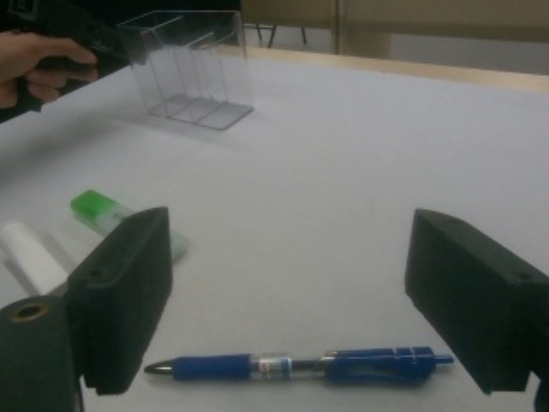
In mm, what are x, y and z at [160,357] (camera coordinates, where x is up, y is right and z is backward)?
(-82, -61, -197)

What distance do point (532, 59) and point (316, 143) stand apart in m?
2.199

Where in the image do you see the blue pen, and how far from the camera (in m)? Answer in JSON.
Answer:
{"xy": [304, 364], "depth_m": 0.177}

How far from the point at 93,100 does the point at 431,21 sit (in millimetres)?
1506

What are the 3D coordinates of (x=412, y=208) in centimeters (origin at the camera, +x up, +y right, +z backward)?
(-0.2, 9.7, -26.8)

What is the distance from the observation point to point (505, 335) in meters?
0.070

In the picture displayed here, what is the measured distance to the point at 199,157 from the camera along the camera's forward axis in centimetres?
35.5

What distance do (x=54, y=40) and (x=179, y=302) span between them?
300 millimetres

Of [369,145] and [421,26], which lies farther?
[421,26]

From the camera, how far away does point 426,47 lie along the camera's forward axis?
2306 mm

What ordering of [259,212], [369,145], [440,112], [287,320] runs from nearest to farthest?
[287,320]
[259,212]
[369,145]
[440,112]

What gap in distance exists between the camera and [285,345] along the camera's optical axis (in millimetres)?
196

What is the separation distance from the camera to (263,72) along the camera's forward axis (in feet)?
1.658

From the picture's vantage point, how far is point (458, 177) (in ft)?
0.949

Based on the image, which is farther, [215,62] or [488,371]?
[215,62]

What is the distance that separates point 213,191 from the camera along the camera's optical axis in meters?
0.310

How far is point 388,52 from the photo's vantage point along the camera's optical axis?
2262 mm

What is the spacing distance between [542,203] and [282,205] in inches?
6.95
